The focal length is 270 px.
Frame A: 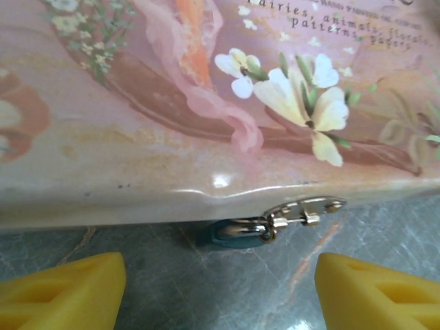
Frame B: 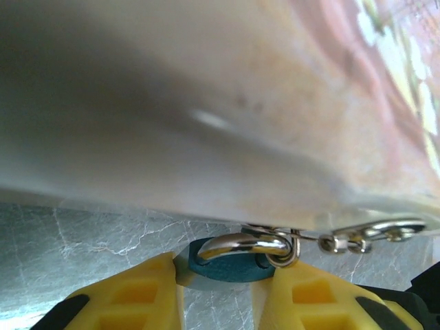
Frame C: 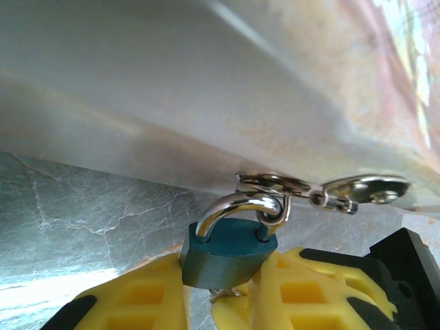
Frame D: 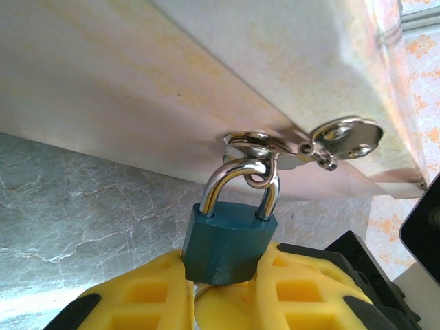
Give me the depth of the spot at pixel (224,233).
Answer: 8 cm
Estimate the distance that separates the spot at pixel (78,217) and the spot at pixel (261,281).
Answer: 10 cm
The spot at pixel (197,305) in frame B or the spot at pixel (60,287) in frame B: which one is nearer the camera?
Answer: the spot at pixel (60,287) in frame B
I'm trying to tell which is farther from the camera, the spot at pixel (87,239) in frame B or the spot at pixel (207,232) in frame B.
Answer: the spot at pixel (207,232) in frame B
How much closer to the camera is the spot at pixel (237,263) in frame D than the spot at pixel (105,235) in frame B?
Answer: 5 cm
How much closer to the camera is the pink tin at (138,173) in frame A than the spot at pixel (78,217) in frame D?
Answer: 9 cm
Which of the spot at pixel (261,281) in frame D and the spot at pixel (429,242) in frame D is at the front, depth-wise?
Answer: the spot at pixel (261,281) in frame D
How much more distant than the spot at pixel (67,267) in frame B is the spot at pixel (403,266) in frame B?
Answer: 28 cm
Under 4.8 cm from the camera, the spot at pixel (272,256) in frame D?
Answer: no
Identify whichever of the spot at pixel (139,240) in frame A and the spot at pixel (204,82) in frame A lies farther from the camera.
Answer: the spot at pixel (139,240) in frame A
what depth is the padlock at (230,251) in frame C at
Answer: 8 cm
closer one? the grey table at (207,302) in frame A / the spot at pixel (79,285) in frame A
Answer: the spot at pixel (79,285) in frame A
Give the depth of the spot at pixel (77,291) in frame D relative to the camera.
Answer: 14 cm
